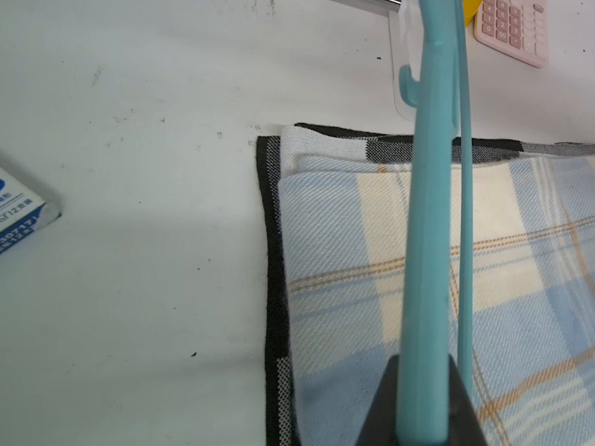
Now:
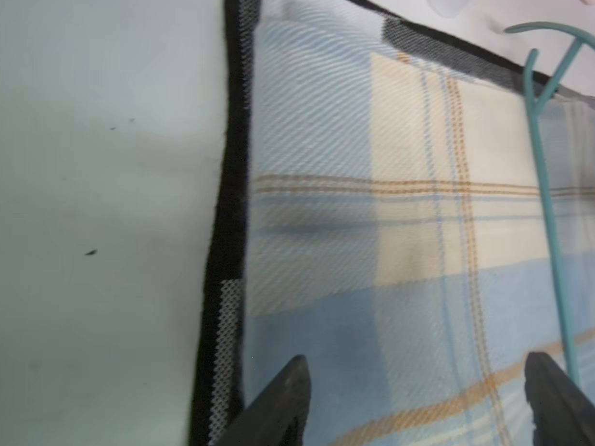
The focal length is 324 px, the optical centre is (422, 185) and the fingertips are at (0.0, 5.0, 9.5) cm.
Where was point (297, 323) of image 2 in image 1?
[329, 379]
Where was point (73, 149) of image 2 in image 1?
[174, 288]
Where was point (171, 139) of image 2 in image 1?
[233, 266]
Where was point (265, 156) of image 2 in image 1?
[293, 267]
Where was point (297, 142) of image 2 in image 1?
[313, 252]
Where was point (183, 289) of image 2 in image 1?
[251, 369]
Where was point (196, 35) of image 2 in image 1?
[241, 193]
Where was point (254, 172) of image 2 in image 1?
[288, 279]
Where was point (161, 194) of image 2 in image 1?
[231, 306]
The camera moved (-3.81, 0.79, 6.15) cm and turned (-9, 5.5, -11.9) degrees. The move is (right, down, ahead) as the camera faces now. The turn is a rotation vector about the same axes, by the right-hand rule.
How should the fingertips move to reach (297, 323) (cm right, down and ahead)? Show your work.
Match in image 1: (329, 379)
Lens distortion: small, but non-square pixels can throw off triangulation
Estimated depth ≈ 12.5 cm
Right of the camera ≈ -4.8 cm
Down from the camera ≈ 5.0 cm
Offset = (right, down, depth) − fingertips = (-4.8, 5.0, 12.5) − (0.0, 5.0, 9.5) = (-4.8, 0.0, 3.0) cm
Between the fingers? no
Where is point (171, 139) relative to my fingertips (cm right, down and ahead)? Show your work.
Match in image 1: (233, 266)
Lens distortion: small, but non-square pixels can throw off triangulation
Estimated depth ≈ 14.6 cm
Right of the camera ≈ -11.3 cm
Down from the camera ≈ -1.9 cm
Offset = (right, down, depth) − fingertips = (-11.3, -1.9, 14.6) − (0.0, 5.0, 9.5) = (-11.3, -6.9, 5.1) cm
Between the fingers? no
